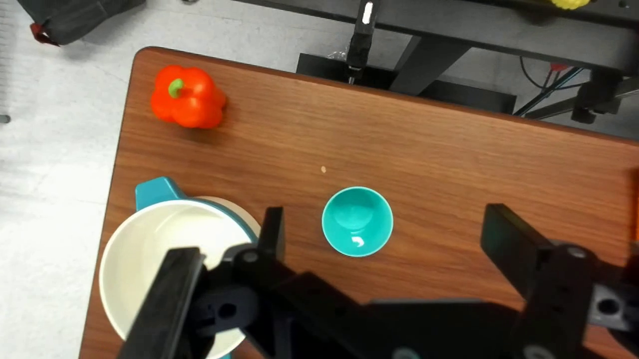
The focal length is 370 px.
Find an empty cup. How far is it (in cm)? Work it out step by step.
Pixel: (356, 225)
Edges: (321, 222), (393, 222)
Apparent size = 393 - 321 = 72 px
Actual size ~ 5.8 cm
Distance = focal length * actual size / apparent size = 370 * 5.8 / 72 = 29.8 cm
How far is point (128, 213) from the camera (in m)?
0.33
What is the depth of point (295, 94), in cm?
32.2
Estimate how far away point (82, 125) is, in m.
1.12
